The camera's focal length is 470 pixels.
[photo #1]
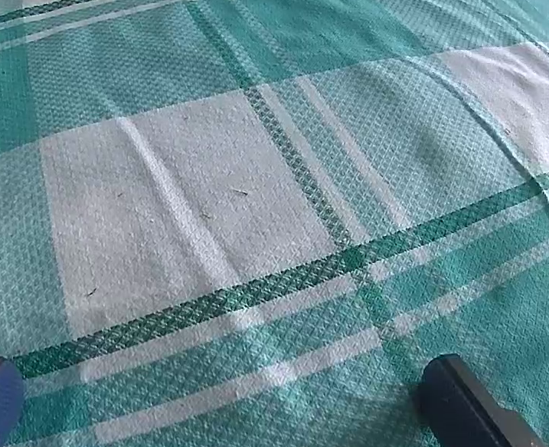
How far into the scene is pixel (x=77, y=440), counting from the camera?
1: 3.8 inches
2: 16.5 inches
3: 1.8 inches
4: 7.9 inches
1
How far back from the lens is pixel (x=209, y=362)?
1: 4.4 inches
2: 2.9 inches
1
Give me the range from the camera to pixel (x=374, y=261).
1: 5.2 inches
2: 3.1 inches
1
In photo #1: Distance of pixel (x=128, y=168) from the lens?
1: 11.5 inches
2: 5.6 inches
2
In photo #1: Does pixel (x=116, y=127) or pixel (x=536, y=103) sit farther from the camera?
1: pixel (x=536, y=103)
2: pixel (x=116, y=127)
1
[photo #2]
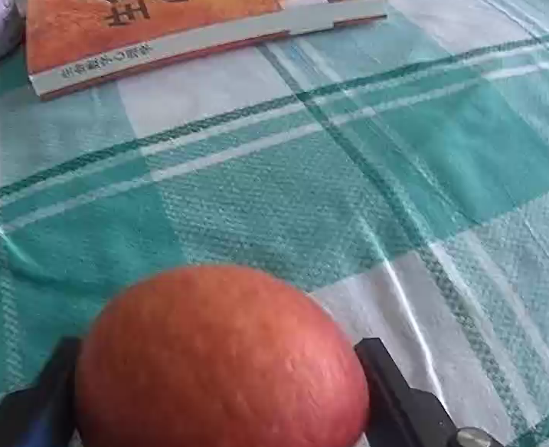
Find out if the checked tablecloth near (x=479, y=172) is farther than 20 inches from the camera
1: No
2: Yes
1
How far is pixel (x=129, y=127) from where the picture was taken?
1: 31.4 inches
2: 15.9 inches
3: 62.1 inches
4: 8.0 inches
4
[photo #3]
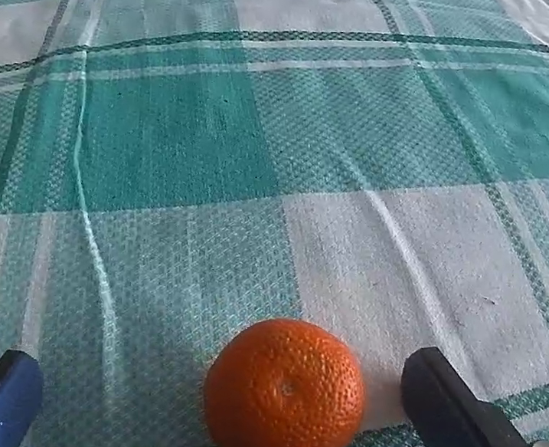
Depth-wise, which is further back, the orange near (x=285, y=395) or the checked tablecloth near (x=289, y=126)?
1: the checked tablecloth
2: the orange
1
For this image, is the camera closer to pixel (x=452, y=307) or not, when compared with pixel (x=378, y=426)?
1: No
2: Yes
1
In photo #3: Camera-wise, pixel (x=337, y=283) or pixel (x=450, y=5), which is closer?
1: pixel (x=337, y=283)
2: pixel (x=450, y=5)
1
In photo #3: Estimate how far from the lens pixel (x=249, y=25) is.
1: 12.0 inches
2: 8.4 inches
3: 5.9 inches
2
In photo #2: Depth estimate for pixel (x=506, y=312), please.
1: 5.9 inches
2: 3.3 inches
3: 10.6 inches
1
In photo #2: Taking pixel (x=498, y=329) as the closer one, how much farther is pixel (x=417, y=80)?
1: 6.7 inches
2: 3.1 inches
2
